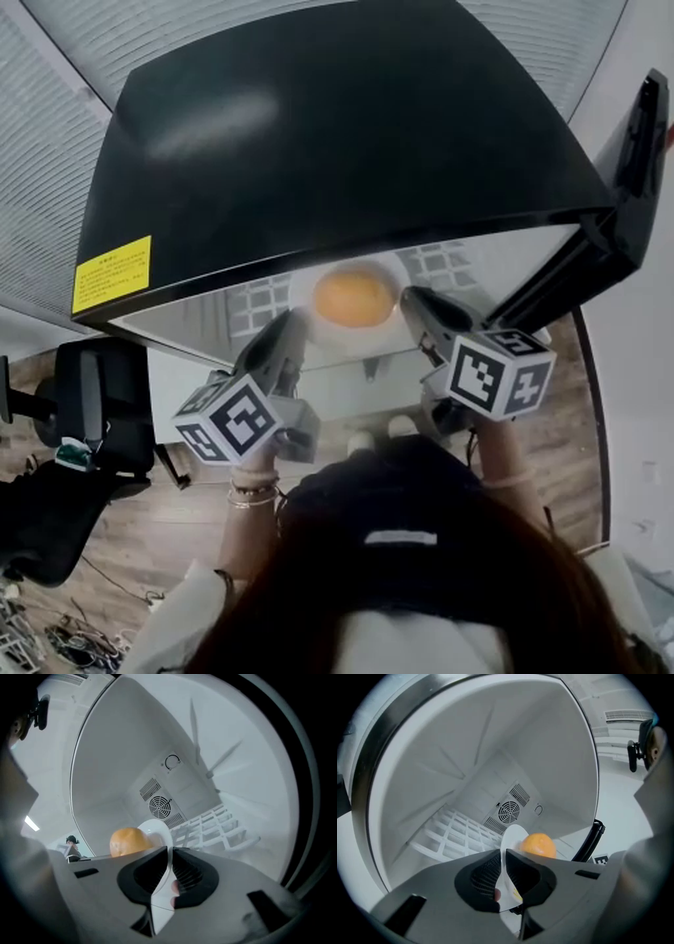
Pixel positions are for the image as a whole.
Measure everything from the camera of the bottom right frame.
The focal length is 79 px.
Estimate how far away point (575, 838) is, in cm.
21.4
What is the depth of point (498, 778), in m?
0.232
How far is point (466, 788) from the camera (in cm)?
20.6
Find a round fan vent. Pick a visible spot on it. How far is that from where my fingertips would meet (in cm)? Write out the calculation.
Where the fingertips would meet: pixel (510, 845), depth ≈ 11.0 cm
Round fan vent: pixel (509, 811), depth ≈ 26.7 cm
Ahead = object depth - fingertip depth = 26.7 - 11.0 = 15.7 cm
Right of the fingertips ≈ 0.6 cm
Down from the fingertips ≈ -4.3 cm
Distance = √(ahead² + right² + down²) = √(15.7² + 0.6² + (-4.3)²) = 16.3 cm
